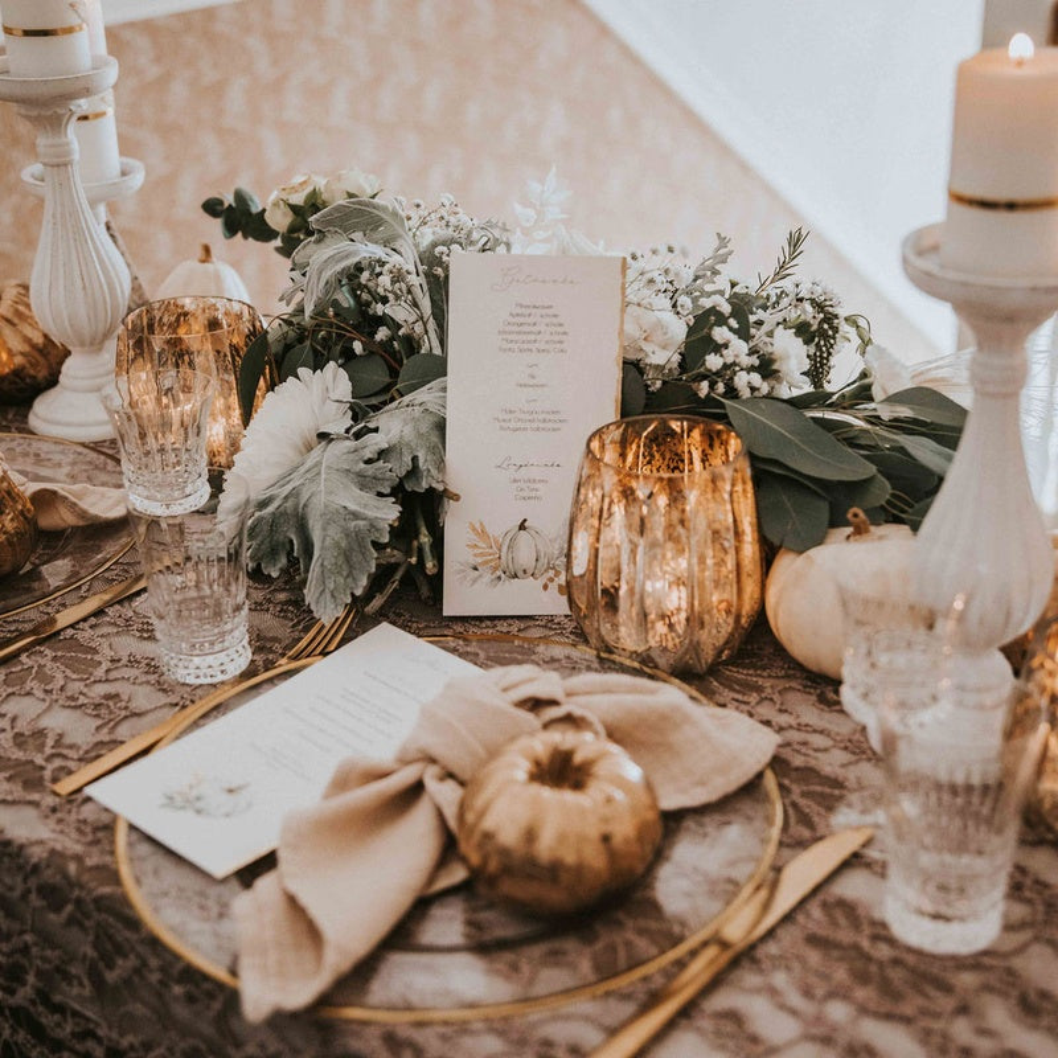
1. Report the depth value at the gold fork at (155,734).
Roughly 101 centimetres.
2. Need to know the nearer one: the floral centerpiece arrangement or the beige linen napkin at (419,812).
That would be the beige linen napkin.
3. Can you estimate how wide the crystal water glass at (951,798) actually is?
6 centimetres wide.
